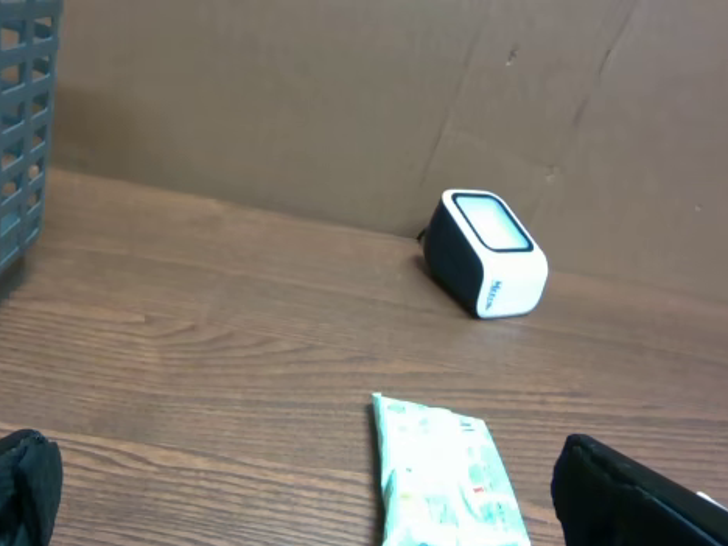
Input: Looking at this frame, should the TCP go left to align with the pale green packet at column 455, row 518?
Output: no
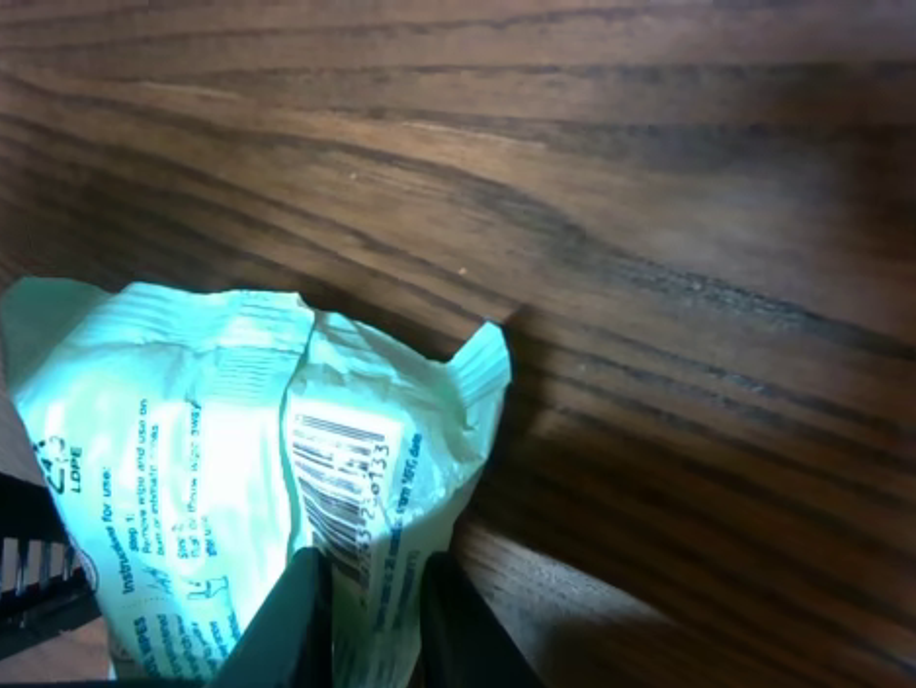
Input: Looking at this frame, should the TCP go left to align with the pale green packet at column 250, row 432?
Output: yes
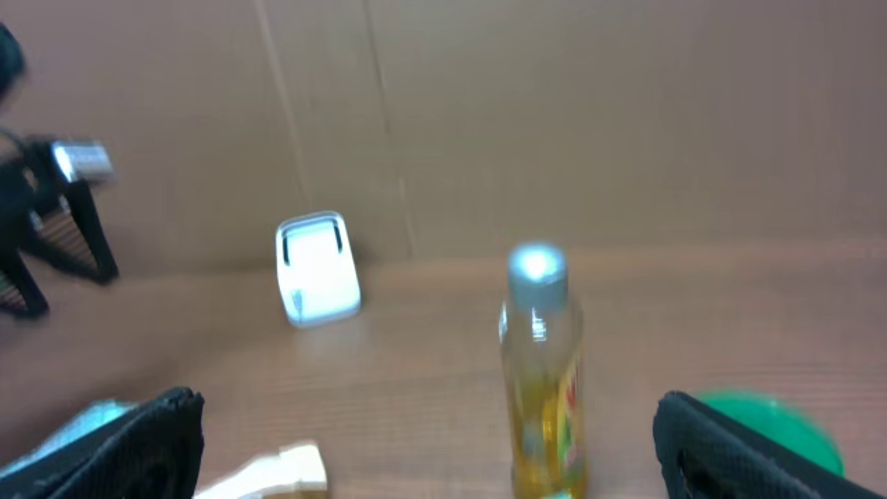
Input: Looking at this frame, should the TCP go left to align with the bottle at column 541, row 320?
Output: no
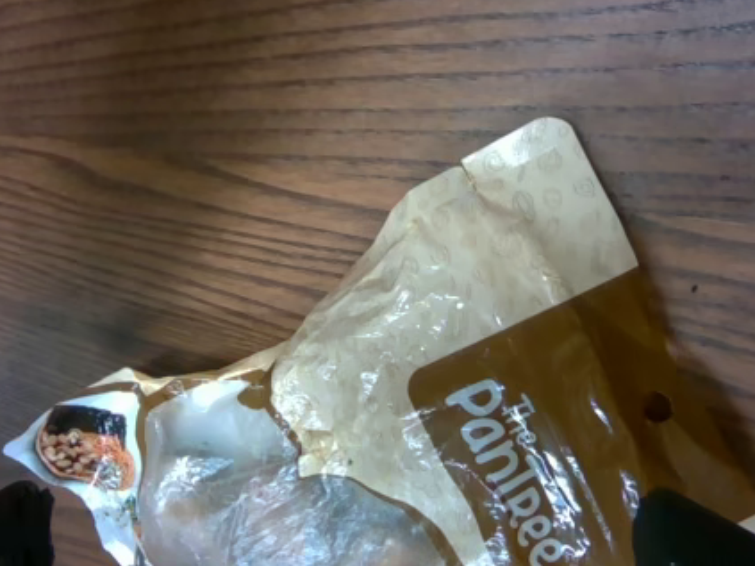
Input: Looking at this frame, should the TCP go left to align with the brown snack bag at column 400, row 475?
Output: no
